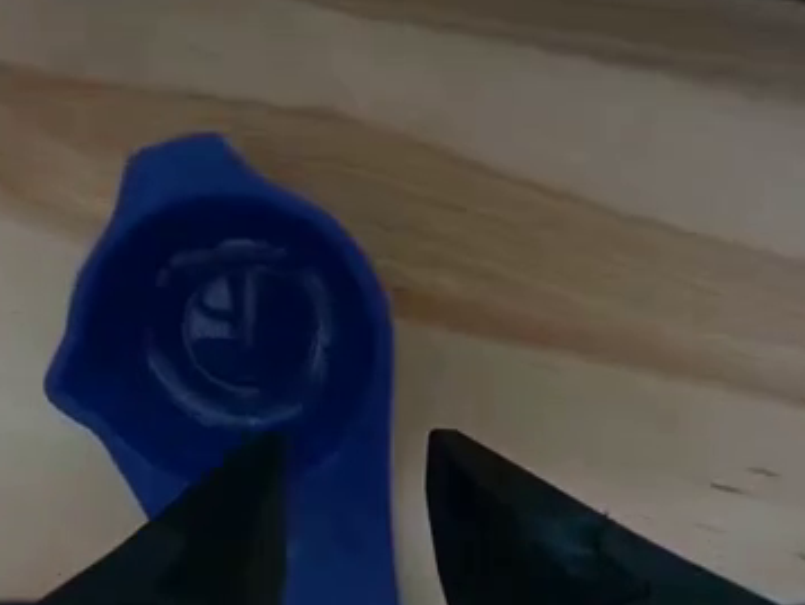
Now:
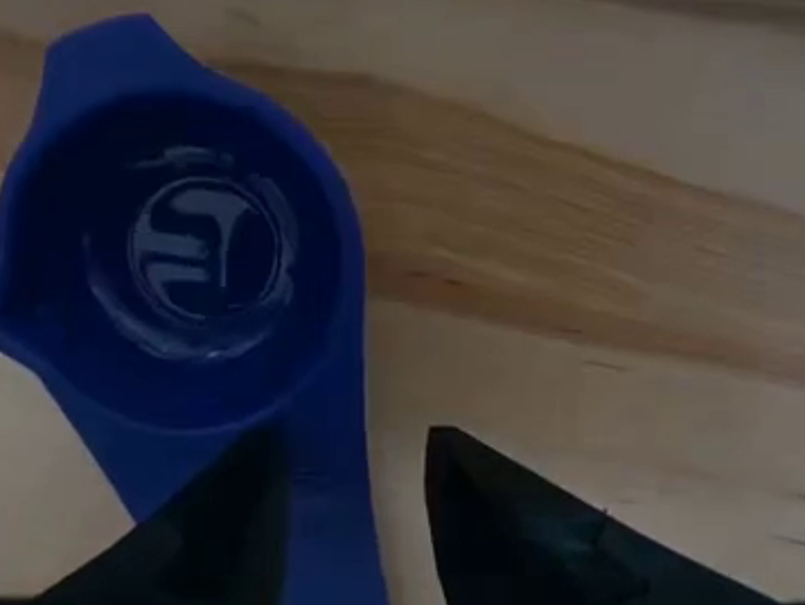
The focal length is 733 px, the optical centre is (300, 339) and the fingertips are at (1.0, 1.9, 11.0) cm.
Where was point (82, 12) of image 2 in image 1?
[72, 51]
